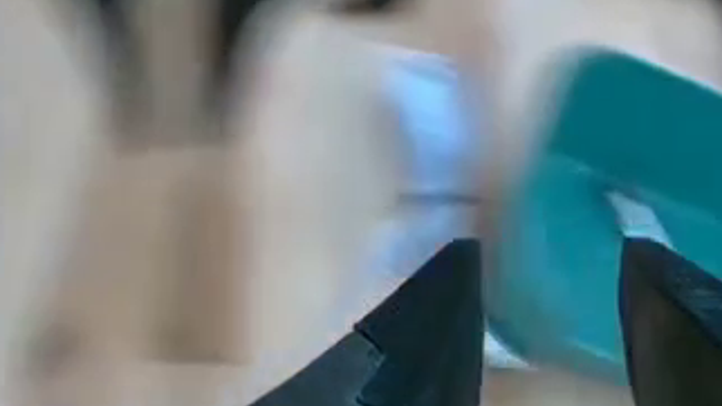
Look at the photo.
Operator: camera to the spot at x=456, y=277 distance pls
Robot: Close to 8.9 centimeters.
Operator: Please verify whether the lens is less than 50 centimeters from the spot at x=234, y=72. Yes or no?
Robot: Yes.
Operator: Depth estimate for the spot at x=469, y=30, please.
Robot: About 43.4 centimeters.
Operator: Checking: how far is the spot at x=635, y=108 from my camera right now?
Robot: Around 35.8 centimeters.
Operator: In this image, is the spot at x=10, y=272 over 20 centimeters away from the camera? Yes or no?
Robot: Yes.
